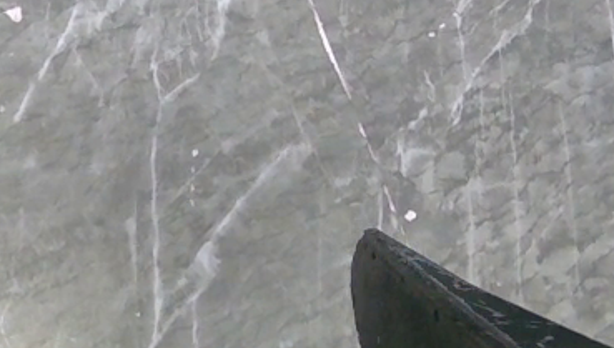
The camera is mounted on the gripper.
So how far away from us is point 438,95 in this picture?
460 millimetres
So how far away from us is point 551,313 in this picture?
434 millimetres
So how far away from us is point 563,218 in this picture?
455 millimetres
So how far away from us is point 554,240 in this picture?
450 millimetres
So how far away from us is point 561,332 in this picture?
102 millimetres
So how far away from us is point 579,102 in this picture?
487 millimetres
